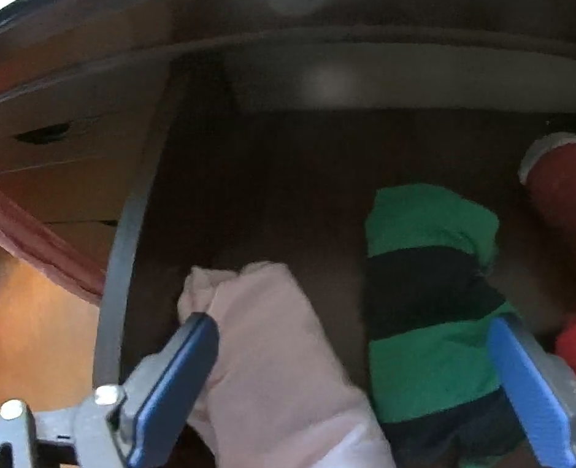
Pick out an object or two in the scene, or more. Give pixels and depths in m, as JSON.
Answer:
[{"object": "drawer", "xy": [264, 176], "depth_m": 0.218}]

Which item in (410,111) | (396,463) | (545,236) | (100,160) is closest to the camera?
(396,463)

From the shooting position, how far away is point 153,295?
13.7cm

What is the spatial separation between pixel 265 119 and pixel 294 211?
0.241ft

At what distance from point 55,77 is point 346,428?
21.4 cm

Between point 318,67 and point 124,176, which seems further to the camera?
point 124,176

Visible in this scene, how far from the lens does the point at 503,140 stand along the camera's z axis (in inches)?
8.04

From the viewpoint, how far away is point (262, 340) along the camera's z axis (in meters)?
0.159

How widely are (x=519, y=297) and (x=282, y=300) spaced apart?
120 mm

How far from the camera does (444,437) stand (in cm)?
12.9

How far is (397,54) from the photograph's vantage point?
189 millimetres

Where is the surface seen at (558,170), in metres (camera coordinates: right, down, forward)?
(0.140, -0.033, 0.157)

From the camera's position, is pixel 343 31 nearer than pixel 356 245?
Yes

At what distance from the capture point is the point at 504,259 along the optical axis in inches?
6.83

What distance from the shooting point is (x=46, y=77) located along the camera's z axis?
0.152 m

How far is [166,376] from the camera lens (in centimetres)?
8.6

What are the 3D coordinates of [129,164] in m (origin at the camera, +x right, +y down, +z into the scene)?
(-0.137, -0.057, 0.299)

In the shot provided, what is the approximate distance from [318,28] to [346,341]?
5.39 inches
